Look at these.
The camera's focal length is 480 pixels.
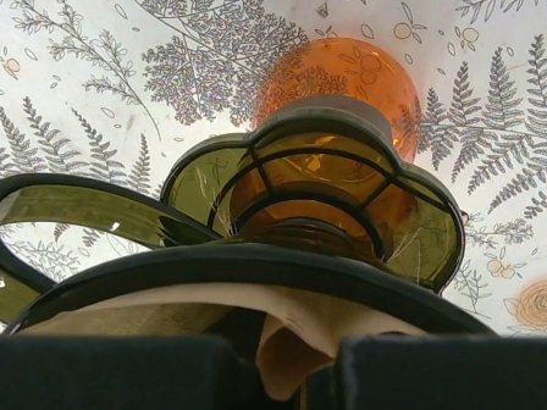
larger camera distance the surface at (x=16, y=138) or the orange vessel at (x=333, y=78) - The surface at (x=16, y=138).
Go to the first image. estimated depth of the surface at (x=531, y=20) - 22 cm.
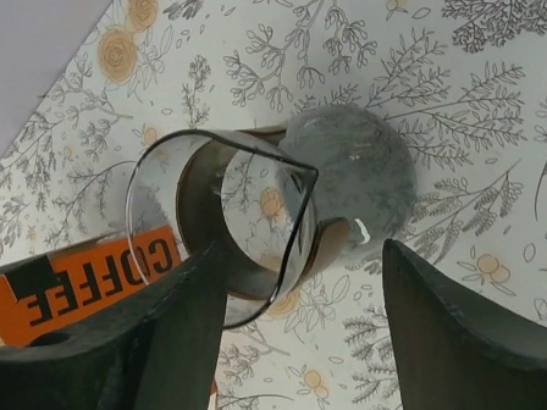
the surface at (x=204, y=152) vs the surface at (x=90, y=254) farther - The surface at (x=90, y=254).
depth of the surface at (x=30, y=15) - 32 cm.
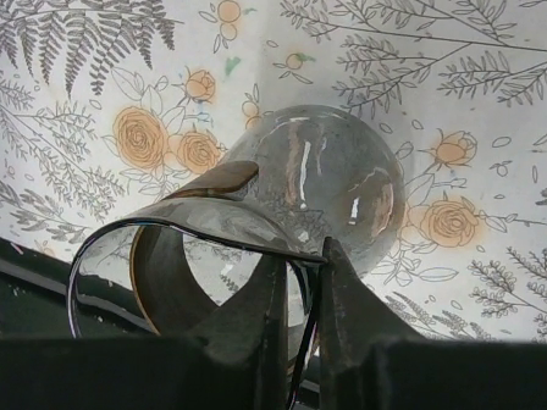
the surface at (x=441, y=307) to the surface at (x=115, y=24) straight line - 24 cm.
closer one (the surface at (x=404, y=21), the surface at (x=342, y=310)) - The surface at (x=342, y=310).
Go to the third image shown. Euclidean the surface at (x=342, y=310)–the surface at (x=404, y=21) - 17 cm.
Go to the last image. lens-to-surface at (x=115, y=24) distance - 27 cm.
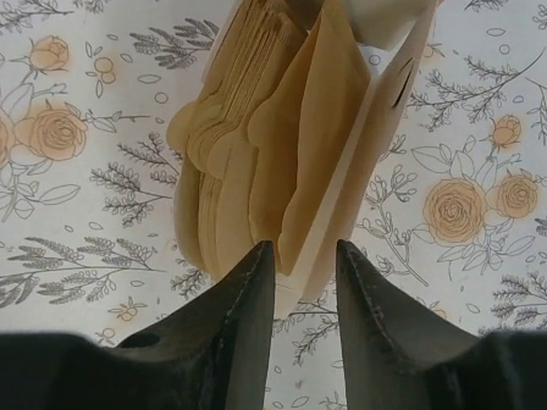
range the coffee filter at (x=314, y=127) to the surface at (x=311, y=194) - 3 cm.
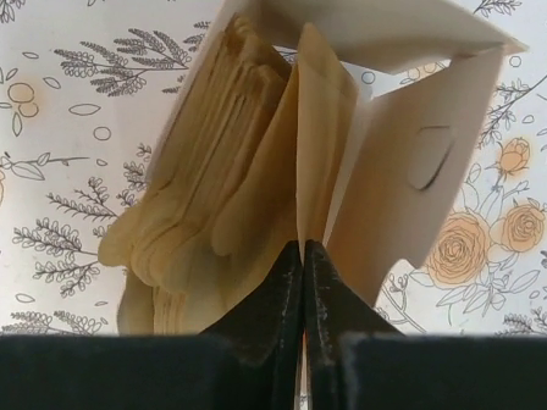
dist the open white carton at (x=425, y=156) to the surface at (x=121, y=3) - 13 cm.
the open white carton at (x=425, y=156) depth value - 13 cm.
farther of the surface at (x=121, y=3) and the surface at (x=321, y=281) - The surface at (x=121, y=3).
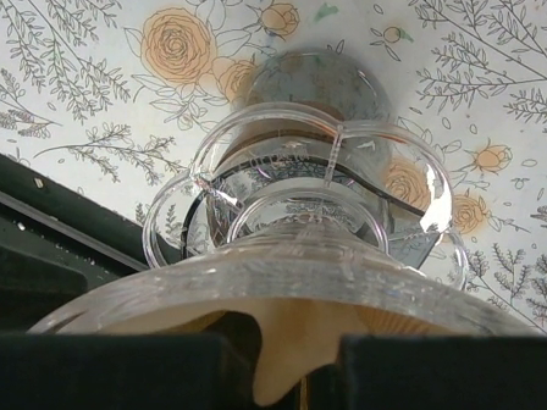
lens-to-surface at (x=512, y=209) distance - 28 cm.
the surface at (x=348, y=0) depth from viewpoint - 23 cm.
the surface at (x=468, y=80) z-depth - 24 cm.
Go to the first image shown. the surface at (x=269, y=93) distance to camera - 26 cm.
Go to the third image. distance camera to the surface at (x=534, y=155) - 21 cm.
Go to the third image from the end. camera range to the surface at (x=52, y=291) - 26 cm.
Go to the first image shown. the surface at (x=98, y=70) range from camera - 27 cm.
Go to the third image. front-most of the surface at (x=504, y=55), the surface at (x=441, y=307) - The surface at (x=504, y=55).
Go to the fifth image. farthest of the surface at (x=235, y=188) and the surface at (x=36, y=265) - The surface at (x=36, y=265).
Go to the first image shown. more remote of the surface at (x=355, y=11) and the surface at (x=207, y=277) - The surface at (x=355, y=11).
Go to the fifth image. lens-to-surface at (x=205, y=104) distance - 12 cm.
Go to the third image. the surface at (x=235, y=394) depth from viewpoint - 5 cm.
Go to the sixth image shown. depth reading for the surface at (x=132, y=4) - 25 cm.
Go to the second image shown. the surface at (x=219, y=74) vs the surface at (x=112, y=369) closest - The surface at (x=112, y=369).
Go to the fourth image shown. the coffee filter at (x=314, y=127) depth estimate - 16 cm.
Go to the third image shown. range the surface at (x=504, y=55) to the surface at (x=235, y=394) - 20 cm.
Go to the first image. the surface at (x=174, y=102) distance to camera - 28 cm.
